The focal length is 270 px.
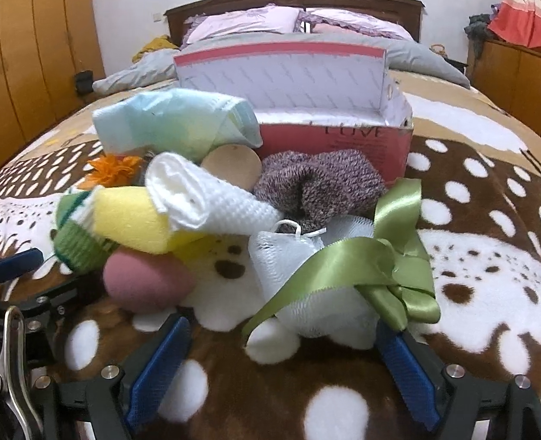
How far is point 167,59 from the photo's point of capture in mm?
1061

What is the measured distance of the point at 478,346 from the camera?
9.0 cm

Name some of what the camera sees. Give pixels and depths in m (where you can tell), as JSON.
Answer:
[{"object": "white mesh puff", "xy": [330, 308]}, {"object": "white cloth", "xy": [206, 200], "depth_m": 0.098}, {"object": "red open box", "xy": [327, 144], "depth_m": 0.181}]

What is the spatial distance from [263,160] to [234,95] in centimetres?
20.4

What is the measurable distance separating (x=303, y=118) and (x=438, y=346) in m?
0.269

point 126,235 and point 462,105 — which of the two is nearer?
point 126,235

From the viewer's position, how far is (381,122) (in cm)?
28.2

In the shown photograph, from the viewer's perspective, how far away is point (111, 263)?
119 millimetres

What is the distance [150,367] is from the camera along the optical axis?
0.070m

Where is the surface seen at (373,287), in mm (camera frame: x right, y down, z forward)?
(37, 24, 88)

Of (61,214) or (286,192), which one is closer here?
(286,192)

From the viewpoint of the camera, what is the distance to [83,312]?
0.401 feet

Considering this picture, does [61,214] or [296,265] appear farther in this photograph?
[61,214]

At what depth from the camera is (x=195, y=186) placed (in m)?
0.103

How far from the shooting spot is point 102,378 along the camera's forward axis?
0.059m

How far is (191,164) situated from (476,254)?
173 millimetres

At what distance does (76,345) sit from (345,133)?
21.4 cm

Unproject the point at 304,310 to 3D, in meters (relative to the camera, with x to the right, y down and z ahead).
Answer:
(0.014, 0.037, 0.104)
